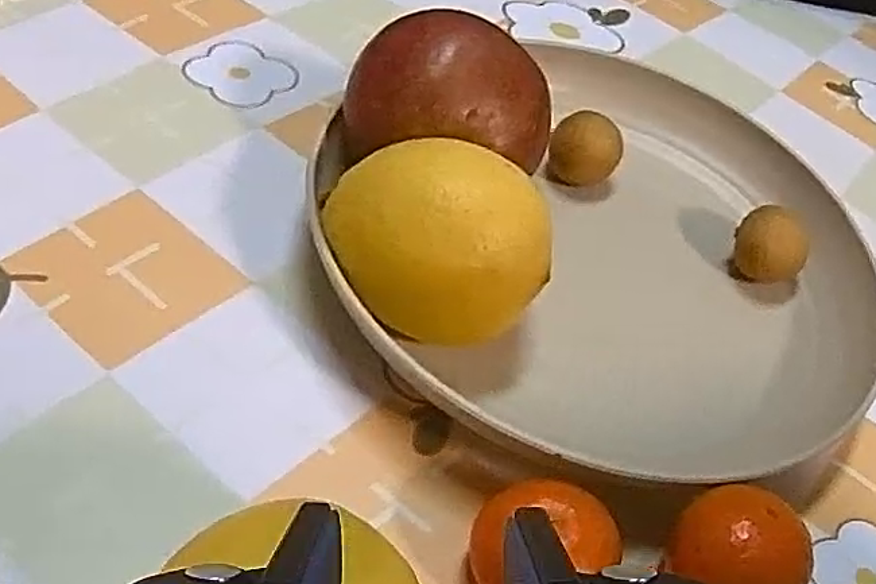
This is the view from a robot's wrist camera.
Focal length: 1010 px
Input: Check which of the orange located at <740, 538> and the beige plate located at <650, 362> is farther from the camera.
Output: The beige plate
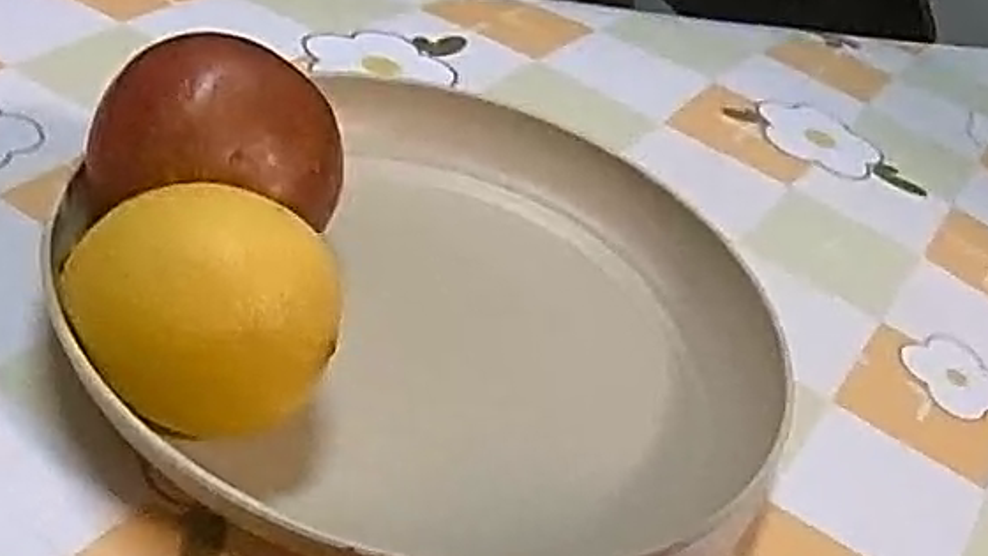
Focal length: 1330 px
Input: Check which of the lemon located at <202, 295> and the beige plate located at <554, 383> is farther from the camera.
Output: The beige plate
